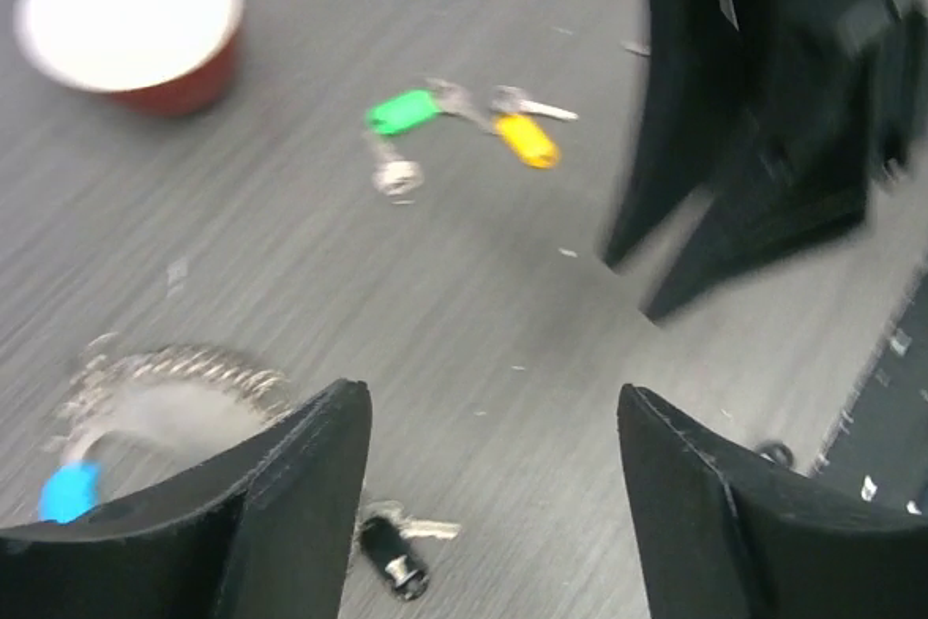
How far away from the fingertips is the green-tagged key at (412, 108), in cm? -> 31.0
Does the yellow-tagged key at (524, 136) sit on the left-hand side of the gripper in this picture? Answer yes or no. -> No
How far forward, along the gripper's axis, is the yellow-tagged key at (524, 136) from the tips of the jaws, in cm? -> 27.1
